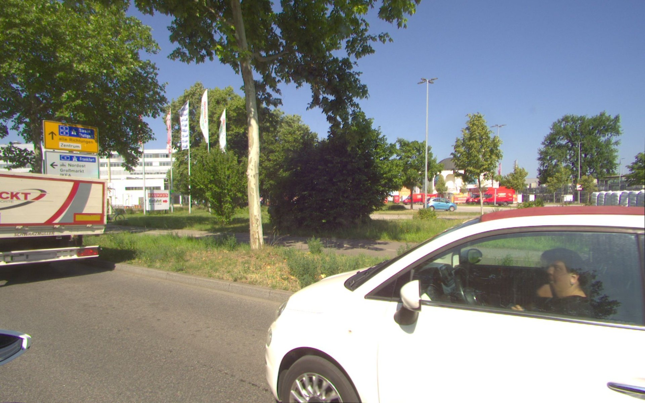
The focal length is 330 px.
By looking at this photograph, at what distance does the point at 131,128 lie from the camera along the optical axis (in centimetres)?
1747

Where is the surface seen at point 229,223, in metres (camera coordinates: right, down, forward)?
(-6.07, 0.97, 21.50)

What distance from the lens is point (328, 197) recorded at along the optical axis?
1405 cm

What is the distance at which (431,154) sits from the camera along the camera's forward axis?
34.8m

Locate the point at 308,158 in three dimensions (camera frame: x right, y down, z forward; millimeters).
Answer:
(-675, -2207, 15342)

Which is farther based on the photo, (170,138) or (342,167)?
(170,138)

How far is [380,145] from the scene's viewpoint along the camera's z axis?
624 inches

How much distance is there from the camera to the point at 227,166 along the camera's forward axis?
2172cm

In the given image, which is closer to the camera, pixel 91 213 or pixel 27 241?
pixel 91 213

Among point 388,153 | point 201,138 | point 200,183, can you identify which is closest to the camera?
point 388,153

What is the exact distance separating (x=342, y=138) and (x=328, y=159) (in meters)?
1.14

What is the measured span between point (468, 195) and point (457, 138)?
56.0m

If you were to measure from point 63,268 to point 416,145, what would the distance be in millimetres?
32396

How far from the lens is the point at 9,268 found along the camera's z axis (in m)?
8.48

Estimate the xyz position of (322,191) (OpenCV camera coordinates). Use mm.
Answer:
(-21, -702, 15012)

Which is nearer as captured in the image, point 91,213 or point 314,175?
point 91,213

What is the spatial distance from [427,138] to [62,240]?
1198 inches

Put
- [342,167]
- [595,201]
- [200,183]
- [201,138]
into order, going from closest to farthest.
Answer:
[342,167], [200,183], [595,201], [201,138]

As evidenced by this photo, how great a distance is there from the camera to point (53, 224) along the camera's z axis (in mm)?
6863

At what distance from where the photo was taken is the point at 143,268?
772cm

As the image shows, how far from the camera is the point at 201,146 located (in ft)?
177

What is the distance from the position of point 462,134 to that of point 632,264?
19.2 metres

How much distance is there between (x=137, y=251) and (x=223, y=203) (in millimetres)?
10915
